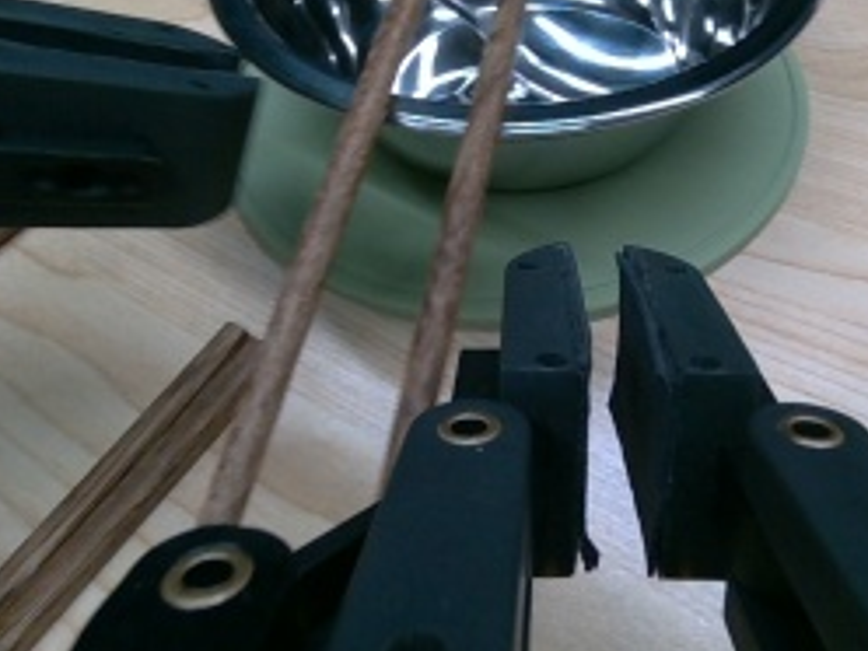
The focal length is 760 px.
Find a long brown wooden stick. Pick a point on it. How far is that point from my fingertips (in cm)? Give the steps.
Where the fingertips would meet: at (594, 330), depth ≈ 11.2 cm
Long brown wooden stick: at (19, 607), depth ≈ 13.2 cm
Ahead = object depth − fingertip depth = 13.2 − 11.2 = 2.0 cm
Right of the fingertips ≈ -9.9 cm
Down from the fingertips ≈ 5.0 cm
Distance = √(ahead² + right² + down²) = √(2.0² + (-9.9)² + 5.0²) = 11.3 cm
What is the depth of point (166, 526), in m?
0.144
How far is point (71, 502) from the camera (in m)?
0.142
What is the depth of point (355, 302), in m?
0.174
